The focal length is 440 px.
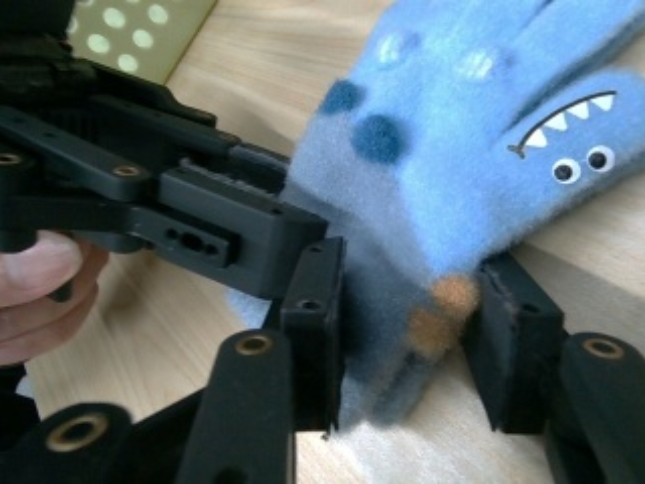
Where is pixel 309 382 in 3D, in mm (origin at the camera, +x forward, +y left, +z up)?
(73, 2, -23)

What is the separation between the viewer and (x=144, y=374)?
7.26 inches

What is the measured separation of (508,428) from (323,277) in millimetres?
41

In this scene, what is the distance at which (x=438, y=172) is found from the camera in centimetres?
10.6

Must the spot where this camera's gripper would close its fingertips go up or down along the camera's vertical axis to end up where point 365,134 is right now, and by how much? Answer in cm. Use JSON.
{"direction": "up", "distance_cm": 3.5}

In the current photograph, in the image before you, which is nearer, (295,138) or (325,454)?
(325,454)

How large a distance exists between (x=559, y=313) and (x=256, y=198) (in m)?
0.073

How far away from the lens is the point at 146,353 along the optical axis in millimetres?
188

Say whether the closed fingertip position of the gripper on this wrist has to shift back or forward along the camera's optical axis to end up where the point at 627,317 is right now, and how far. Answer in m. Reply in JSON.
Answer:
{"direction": "back", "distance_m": 0.025}

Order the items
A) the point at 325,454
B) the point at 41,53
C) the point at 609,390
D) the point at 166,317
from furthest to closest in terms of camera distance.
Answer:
the point at 166,317 > the point at 41,53 > the point at 325,454 > the point at 609,390

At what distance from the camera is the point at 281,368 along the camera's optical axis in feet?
0.203

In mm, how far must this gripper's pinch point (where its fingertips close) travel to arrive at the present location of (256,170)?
55

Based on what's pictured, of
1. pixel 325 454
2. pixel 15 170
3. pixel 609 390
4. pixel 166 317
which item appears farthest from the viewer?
pixel 166 317

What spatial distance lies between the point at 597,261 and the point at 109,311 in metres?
0.207

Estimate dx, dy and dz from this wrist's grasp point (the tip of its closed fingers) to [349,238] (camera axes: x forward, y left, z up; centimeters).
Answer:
(0.5, 1.1, 0.7)

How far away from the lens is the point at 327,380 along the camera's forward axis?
7.2 cm

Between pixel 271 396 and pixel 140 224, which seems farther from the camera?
pixel 140 224

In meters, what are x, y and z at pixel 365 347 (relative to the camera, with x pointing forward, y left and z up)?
(0.106, -0.011, -0.026)

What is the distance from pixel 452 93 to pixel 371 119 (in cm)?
2.2

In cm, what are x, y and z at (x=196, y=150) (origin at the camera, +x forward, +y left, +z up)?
(14.9, 4.1, 3.0)

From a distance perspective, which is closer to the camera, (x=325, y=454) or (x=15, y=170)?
(x=15, y=170)

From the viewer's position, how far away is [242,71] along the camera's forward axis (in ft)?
0.696

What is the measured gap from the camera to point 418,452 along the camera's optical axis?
0.344 ft

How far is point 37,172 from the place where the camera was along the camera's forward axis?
0.104 m

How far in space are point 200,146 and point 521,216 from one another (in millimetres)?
101

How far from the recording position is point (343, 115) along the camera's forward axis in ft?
0.395

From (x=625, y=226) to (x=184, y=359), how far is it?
0.151 metres
